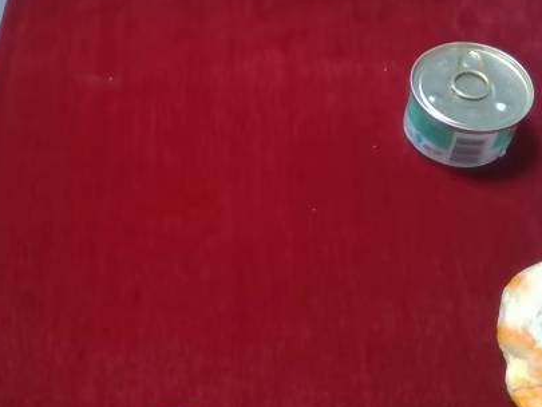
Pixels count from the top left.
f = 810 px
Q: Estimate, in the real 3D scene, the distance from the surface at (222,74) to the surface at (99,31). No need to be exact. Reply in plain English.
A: The vector from the surface at (222,74) to the surface at (99,31) has a length of 9 cm.
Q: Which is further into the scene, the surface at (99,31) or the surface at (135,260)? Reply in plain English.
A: Between the surface at (135,260) and the surface at (99,31), the one that lies farther from the camera is the surface at (99,31).
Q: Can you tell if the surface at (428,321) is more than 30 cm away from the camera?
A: yes
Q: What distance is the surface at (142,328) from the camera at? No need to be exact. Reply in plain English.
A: The distance between the lens and the surface at (142,328) is 39 cm.
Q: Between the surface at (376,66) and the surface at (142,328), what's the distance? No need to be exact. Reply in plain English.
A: Going straight from the surface at (376,66) to the surface at (142,328) covers 22 cm.
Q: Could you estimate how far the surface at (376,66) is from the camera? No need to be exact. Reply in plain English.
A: From the lens, the surface at (376,66) is about 50 cm away.
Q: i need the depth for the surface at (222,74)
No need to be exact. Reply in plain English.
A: From the lens, the surface at (222,74) is about 49 cm away.
